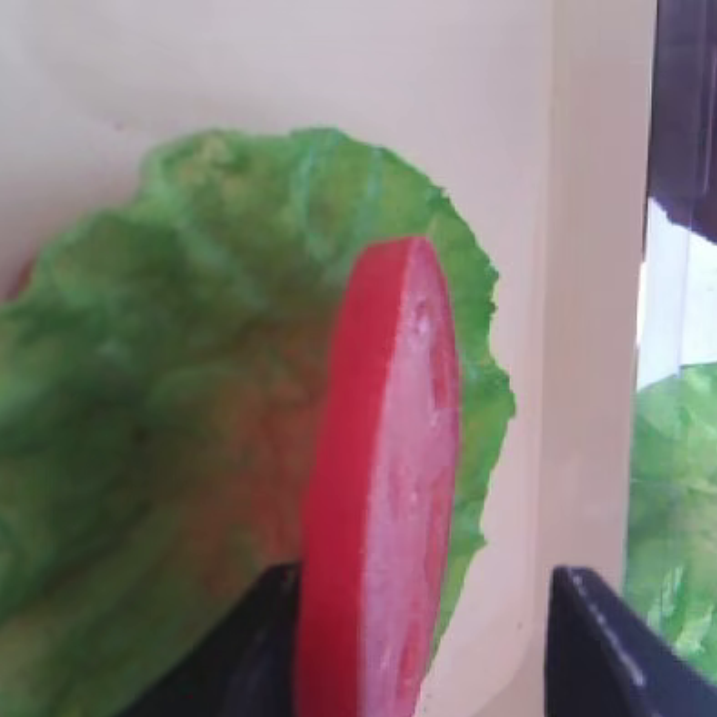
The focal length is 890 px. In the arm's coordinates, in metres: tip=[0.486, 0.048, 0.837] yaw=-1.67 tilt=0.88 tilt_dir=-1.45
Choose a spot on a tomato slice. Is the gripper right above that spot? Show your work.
Tomato slice: pixel (381, 548)
Going straight down, the gripper lands at: (246, 538)
Error right in the picture ≈ -0.016 m (measured parallel to the ground, though from here the point appears right of the landing spot)
Error up in the picture ≈ 0.013 m
Picture right, in the arm's axes = (cos(yaw), sin(yaw)) = (cos(-1.67), sin(-1.67)) = (-0.099, -0.995)
Picture up, in the arm's axes = (-sin(yaw), cos(yaw)) = (0.995, -0.099)
Move = error right · picture right + error up · picture up = -0.016 · (-0.099, -0.995) + 0.013 · (0.995, -0.099) = (0.015, 0.015) m
Goal = tip + move = (0.486, 0.048) + (0.015, 0.015) = (0.501, 0.063) m
Length of the move = √(0.015² + 0.015²) = 0.021 m
Lined up (within 0.02 m)? 0.021 ≥ 0.02, so no
